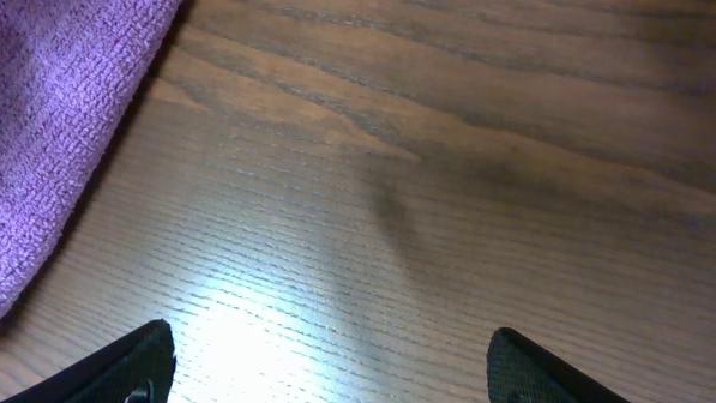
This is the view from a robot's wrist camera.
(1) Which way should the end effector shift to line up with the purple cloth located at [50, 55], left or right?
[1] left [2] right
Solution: 1
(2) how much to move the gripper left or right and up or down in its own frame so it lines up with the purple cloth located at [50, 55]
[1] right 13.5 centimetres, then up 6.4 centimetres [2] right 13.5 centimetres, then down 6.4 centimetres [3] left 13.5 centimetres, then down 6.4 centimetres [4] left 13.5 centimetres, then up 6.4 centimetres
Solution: 4
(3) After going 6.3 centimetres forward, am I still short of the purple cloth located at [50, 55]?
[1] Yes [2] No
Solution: 1
